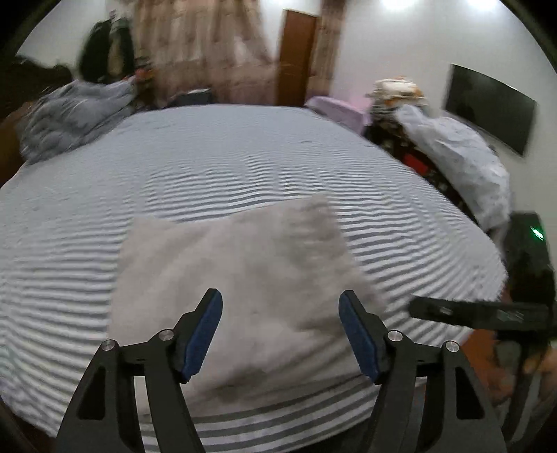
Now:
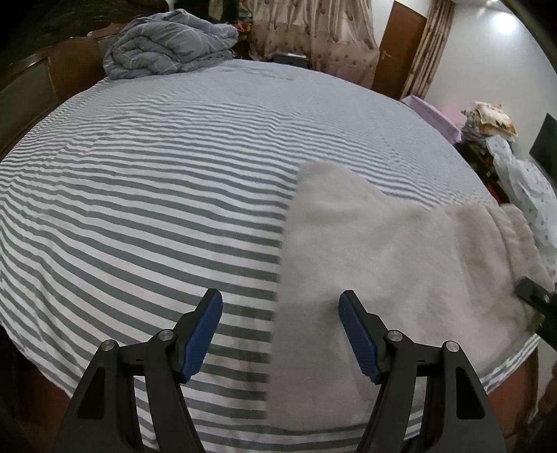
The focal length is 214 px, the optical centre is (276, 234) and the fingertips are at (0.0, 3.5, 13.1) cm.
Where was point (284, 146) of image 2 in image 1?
[142, 203]
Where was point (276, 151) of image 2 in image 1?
[136, 211]
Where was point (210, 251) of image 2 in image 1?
[89, 306]
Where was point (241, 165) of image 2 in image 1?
[111, 232]
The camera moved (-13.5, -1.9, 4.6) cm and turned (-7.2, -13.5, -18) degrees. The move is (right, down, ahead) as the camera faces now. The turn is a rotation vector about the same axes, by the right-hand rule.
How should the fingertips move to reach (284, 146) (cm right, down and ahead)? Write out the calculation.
Same point in image 1: (142, 203)
Lens distortion: too large to triangulate
Estimated depth: about 31.5 cm
Right of the camera: about 1.1 cm
Down from the camera: about -13.8 cm
From the fingertips = (right, down, depth) - fingertips = (1.1, -13.8, 31.5) - (0.0, 3.5, 13.1) = (1.1, -17.3, 18.4) cm
If I closed now, would that point be between the fingertips? no
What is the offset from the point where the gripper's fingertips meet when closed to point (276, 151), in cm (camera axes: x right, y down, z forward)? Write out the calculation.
Same point in image 1: (136, 211)
Lens distortion: too large to triangulate
Estimated depth: about 30.0 cm
Right of the camera: about 0.0 cm
Down from the camera: about -12.2 cm
From the fingertips = (right, down, depth) - fingertips = (0.0, -12.2, 30.0) - (0.0, 3.5, 13.1) = (0.0, -15.7, 16.9) cm
If I closed now, would that point be between the fingertips? no
